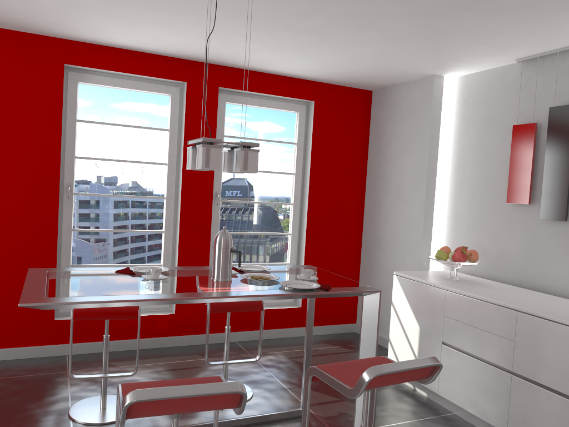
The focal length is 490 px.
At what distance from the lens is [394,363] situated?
1917mm

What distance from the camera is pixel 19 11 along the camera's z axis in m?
3.38

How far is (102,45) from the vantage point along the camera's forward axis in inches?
161

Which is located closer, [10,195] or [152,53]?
[10,195]

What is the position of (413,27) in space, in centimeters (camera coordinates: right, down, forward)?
(84, -121, 320)

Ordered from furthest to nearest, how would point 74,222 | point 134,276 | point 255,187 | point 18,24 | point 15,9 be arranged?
point 255,187 → point 74,222 → point 18,24 → point 15,9 → point 134,276

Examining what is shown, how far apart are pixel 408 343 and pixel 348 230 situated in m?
1.64

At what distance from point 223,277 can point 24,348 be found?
2404mm

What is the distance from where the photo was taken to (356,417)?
2.71 m

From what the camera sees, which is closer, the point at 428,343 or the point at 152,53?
the point at 428,343

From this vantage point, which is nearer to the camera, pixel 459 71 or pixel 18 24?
pixel 18 24

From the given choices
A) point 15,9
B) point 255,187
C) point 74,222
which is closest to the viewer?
point 15,9

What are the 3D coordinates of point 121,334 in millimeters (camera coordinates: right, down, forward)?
(-1429, 1067, 4331)

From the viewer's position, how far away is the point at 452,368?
344cm

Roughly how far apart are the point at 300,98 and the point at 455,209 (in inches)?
72.0

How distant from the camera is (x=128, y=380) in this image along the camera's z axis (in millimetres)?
3705

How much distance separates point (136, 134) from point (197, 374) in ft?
6.98

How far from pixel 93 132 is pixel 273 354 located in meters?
2.51

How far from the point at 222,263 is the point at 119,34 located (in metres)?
2.22

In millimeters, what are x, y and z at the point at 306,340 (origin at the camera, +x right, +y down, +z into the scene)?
(145, 839, 3256)

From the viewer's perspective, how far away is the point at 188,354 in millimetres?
4334

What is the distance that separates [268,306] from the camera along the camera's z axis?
501cm

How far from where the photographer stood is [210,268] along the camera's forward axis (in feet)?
9.67
